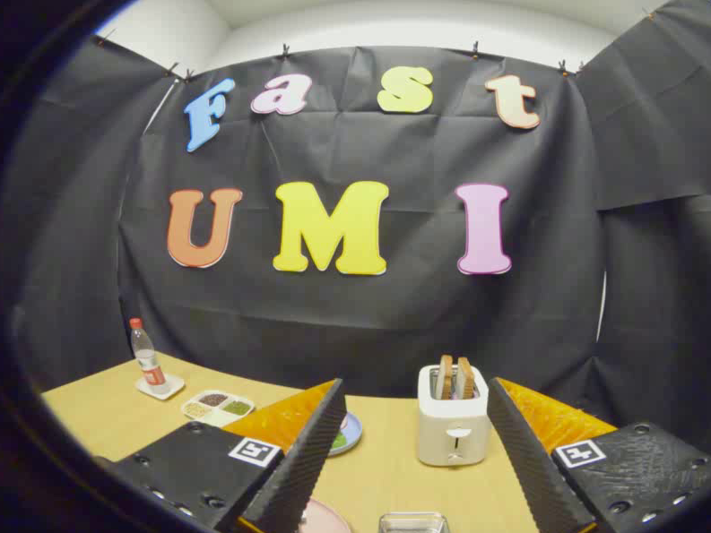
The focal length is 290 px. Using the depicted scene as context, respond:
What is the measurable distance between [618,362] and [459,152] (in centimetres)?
91.6

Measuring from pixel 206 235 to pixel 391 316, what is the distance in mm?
682

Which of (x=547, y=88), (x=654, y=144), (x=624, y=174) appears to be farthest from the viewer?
(x=547, y=88)

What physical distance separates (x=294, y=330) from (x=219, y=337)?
0.290 m

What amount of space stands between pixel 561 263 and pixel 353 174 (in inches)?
28.10

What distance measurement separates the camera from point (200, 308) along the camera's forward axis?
0.879 metres

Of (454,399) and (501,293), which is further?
(501,293)

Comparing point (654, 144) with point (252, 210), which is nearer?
point (654, 144)

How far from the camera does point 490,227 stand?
77.1 centimetres

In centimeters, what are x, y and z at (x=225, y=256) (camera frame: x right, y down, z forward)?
(-43.2, -3.2, 87.6)

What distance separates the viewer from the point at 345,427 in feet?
1.758

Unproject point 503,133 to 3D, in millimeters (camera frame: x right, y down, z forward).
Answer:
(463, -512, 768)

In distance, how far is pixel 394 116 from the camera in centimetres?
82.1

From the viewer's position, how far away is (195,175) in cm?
90.8

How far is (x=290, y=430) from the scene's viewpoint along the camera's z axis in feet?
0.304

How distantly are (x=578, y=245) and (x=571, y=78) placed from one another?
0.832m

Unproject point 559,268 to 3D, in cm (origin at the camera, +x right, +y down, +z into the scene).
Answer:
(60.4, 1.2, 71.3)

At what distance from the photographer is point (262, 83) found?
889mm

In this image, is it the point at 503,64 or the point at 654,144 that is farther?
the point at 503,64

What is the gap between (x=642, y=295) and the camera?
0.490m

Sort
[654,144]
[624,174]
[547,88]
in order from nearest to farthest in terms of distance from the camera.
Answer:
[654,144] → [624,174] → [547,88]

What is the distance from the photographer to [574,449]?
50 millimetres

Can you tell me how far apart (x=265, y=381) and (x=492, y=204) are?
96.0 cm
